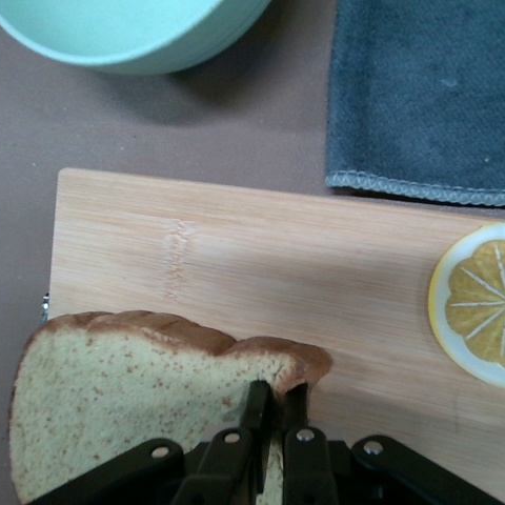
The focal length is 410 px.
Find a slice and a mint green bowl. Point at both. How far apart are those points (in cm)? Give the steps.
Slice: at (108, 383), depth ~ 16.7 cm
Mint green bowl: at (66, 26), depth ~ 16.7 cm
Offset across the image ~ 14.9 cm
Depth offset = 16.7 - 16.7 = 0.0 cm
Distance = sqrt(offset across the image**2 + depth offset**2) = sqrt(14.9**2 + 0.0**2) = 14.9 cm
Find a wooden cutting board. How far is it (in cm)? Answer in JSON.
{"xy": [328, 273], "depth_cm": 16.1}
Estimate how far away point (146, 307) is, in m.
0.184
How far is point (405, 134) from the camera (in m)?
0.158
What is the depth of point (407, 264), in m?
0.153
